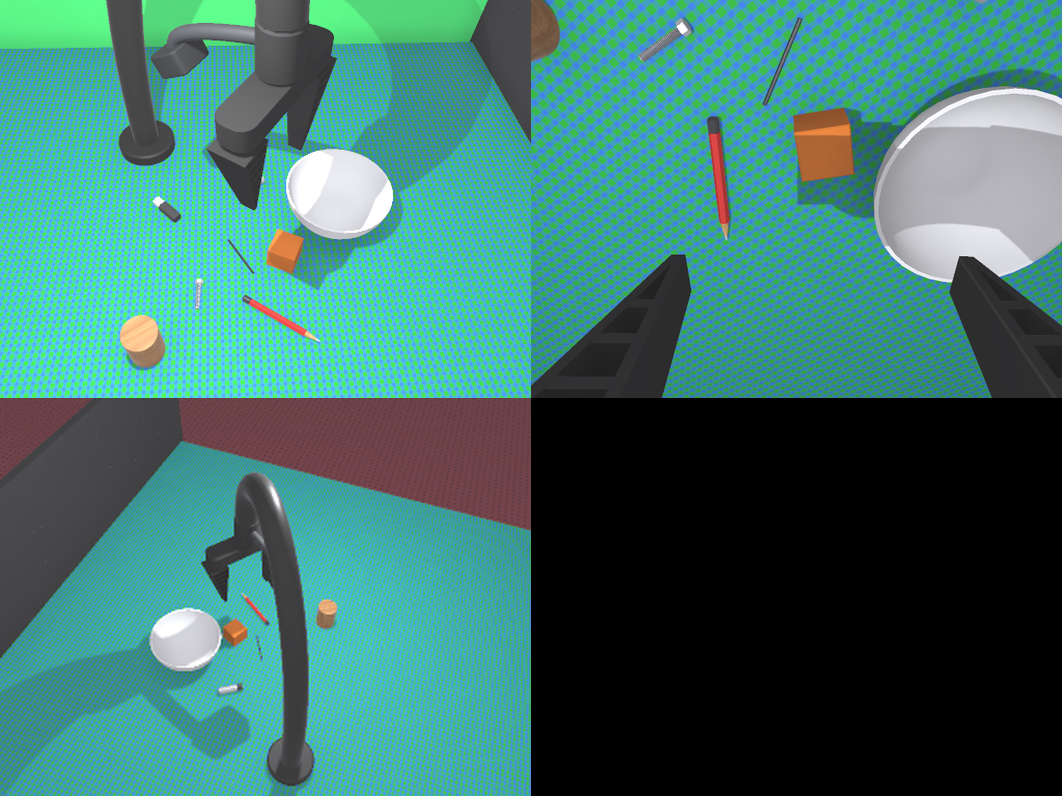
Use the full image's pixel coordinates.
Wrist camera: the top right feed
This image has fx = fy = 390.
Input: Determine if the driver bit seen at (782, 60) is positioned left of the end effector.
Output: Yep
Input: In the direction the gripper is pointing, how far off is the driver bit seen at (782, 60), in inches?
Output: Approximately 7.2 in
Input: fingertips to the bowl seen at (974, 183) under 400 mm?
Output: Yep
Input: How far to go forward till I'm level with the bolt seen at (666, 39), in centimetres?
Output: Approximately 17.6 cm
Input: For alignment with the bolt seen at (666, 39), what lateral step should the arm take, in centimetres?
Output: Left: 9.5 cm
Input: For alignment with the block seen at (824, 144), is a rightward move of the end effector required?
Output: Yep
